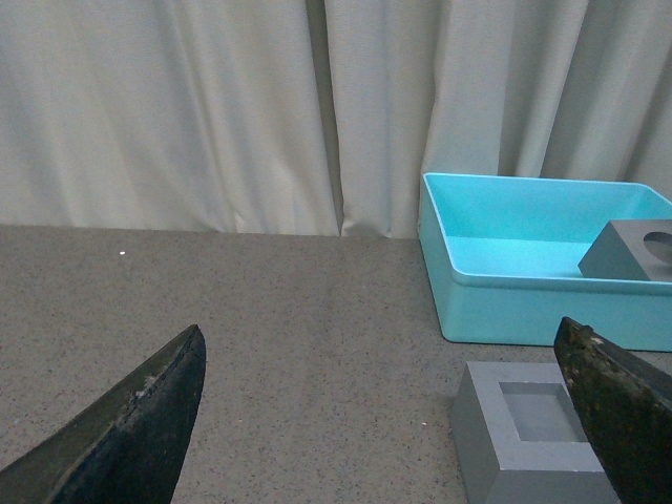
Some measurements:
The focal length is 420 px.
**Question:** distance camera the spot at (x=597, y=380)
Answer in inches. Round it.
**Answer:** About 3 in.

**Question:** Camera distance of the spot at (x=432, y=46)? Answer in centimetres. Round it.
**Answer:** Estimated at 51 cm.

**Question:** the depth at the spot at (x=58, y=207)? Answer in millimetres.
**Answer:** Approximately 640 mm.

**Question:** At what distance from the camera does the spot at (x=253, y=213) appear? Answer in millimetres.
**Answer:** The spot at (x=253, y=213) sits about 637 mm away.

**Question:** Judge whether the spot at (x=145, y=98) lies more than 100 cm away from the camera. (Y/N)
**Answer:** N

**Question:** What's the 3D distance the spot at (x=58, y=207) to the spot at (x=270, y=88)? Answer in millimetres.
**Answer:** About 385 mm.

